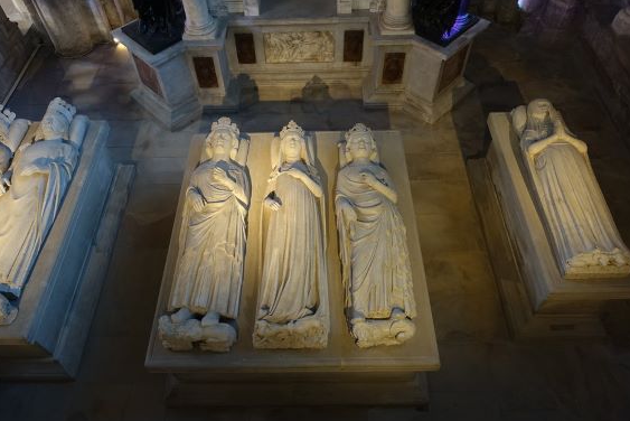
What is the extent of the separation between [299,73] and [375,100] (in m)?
1.19

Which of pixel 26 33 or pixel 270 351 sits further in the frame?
pixel 26 33

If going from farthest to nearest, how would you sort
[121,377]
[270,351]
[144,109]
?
[144,109], [121,377], [270,351]

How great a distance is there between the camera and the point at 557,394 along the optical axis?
4171mm

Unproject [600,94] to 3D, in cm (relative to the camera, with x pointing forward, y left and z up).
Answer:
(654, -400, 162)

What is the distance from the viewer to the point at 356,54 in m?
6.47

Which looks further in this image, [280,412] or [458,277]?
[458,277]

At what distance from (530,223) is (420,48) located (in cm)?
272

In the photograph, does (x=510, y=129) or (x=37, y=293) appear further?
(x=510, y=129)

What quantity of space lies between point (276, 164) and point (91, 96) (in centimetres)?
390

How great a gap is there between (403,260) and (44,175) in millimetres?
3473

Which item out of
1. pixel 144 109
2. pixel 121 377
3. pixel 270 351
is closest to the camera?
pixel 270 351

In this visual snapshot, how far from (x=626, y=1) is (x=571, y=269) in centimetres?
517

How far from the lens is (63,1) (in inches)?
267

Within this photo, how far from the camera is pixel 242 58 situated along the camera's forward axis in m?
6.50

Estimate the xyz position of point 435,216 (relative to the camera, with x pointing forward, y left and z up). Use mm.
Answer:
(5323, -1391, -71)

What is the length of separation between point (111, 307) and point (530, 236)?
4.14 meters

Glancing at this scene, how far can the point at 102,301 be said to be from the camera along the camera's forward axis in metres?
4.73

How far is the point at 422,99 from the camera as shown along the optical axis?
6.23 m

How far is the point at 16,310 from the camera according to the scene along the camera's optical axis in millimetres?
3713

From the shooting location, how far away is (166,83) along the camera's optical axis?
596cm

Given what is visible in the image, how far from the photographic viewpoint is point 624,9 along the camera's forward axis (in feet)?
21.4

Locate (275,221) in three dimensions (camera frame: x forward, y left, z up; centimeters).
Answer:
(400, 34, -9)
